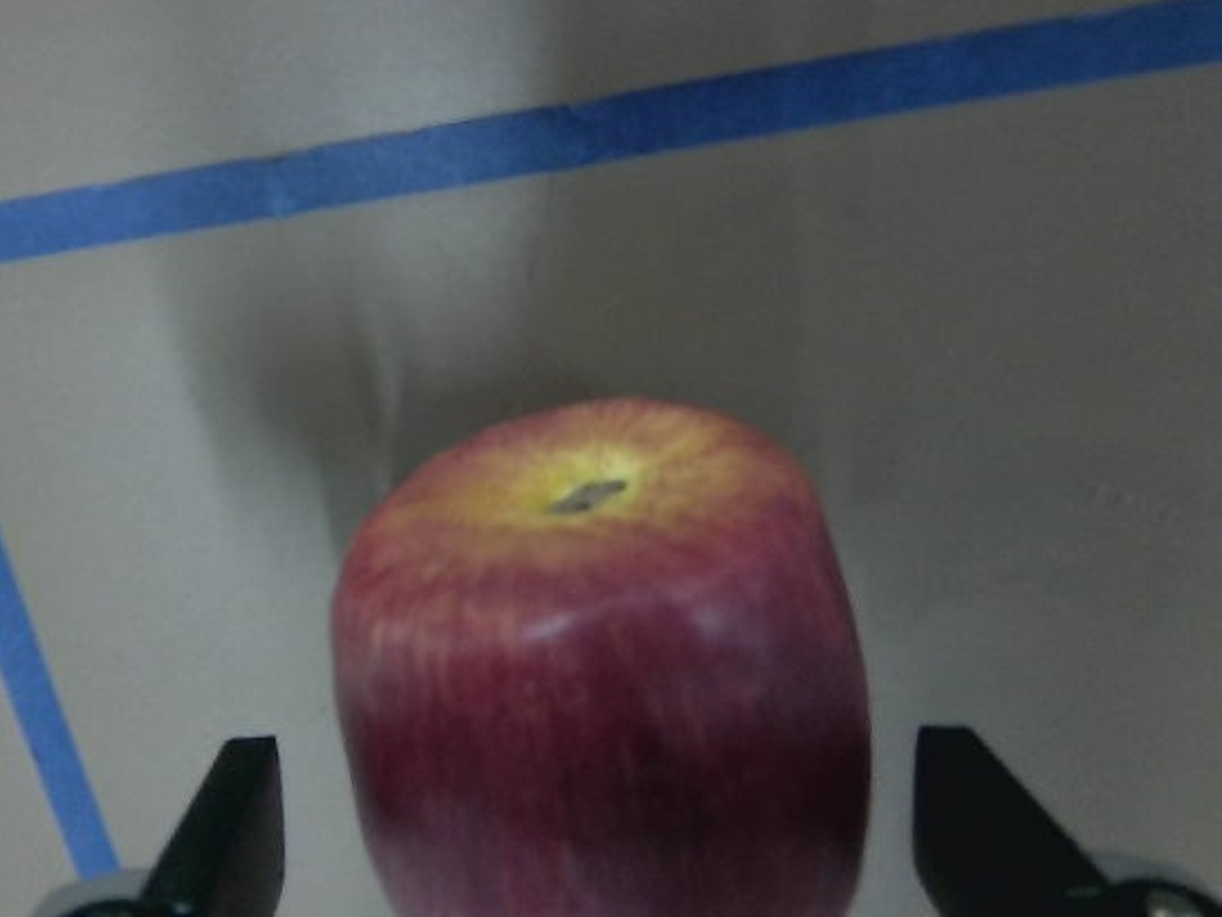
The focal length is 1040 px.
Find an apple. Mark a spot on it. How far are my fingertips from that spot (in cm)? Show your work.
Where the fingertips would meet: at (591, 755), depth ≈ 16.0 cm
Apple: at (602, 693), depth ≈ 12.3 cm
Forward = object depth − fingertip depth = 12.3 − 16.0 = -3.7 cm
Right of the fingertips ≈ -0.2 cm
Down from the fingertips ≈ -2.1 cm
Straight-line distance = √(forward² + right² + down²) = √((-3.7)² + (-0.2)² + (-2.1)²) = 4.3 cm
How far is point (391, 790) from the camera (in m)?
0.13
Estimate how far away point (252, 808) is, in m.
0.13
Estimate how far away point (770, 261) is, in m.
0.16
